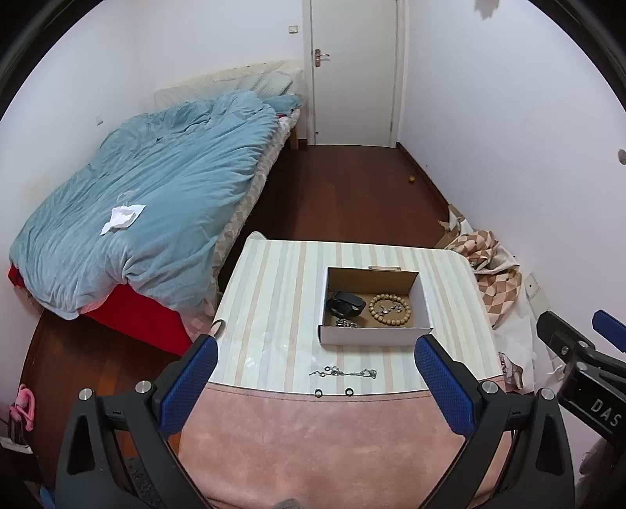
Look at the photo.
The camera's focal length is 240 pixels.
1. Would the spot at pixel 369,121 be farther from the viewpoint than the spot at pixel 379,439? Answer yes or no.
yes
2. Could you figure out which of the table near 274,298 and the open cardboard box near 425,313 is farther away?
table
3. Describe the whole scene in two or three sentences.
A bedroom with white walls and a dark reddish-brown floor has a bed with a rumpled light blue duvet on the left and a closed white door at the back. In front is a table with a striped cover, holding an open box with a beaded bracelet and a black item inside, and a chain lies in front of the box. Two black gripper fingers with blue pads reach in from the bottom of the view.
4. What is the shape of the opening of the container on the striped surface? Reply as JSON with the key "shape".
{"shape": "rectangular"}
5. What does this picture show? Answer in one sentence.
It shows a gripper's view of a bedroom, with an open box of small accessories on a striped table and a bed behind it.
6. What is the distance between the camera and the spot at pixel 373,189? In centimetres, please. Leave out the unit.
162.5
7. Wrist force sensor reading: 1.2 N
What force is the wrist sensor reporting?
The wrist sensor is reporting 1.2 N.
